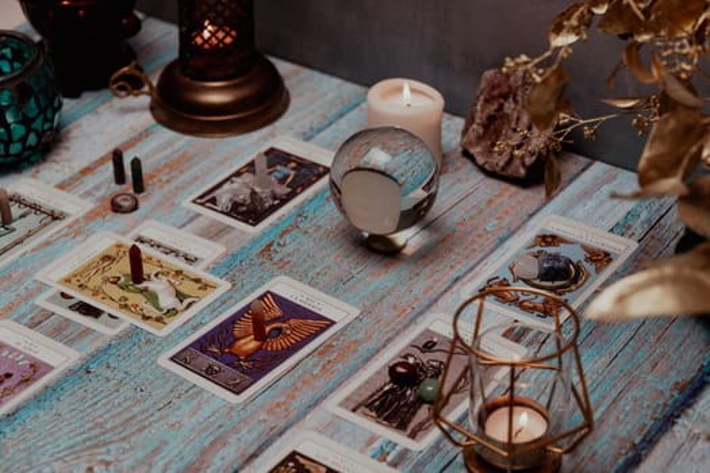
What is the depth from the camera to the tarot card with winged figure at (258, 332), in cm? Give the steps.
Opposite edges: (158, 362), (358, 311)
Physical size across the line of sight ≈ 14.7 cm
Apparent size = √((358 - 158)² + (362 - 311)²) = 206 px
Focal length ≈ 1600 px
Distance = focal length × physical size / apparent size = 1600 × 14.7 / 206 = 114.2 cm
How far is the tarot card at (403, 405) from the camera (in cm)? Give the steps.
Opposite edges: (335, 414), (448, 315)
Physical size across the line of sight ≈ 10.3 cm
Apparent size = √((448 - 335)² + (414 - 315)²) = 150 px
Distance = focal length × physical size / apparent size = 1600 × 10.3 / 150 = 109.9 cm
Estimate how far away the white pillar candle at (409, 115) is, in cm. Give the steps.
Opposite edges: (367, 93), (441, 137)
Physical size across the line of sight ≈ 7.0 cm
Apparent size = √((441 - 367)² + (137 - 93)²) = 86 px
Distance = focal length × physical size / apparent size = 1600 × 7.0 / 86 = 130.2 cm
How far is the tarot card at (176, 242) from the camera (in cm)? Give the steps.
Opposite edges: (134, 228), (217, 259)
Physical size across the line of sight ≈ 6.8 cm
Apparent size = √((217 - 134)² + (259 - 228)²) = 89 px
Distance = focal length × physical size / apparent size = 1600 × 6.8 / 89 = 122.2 cm
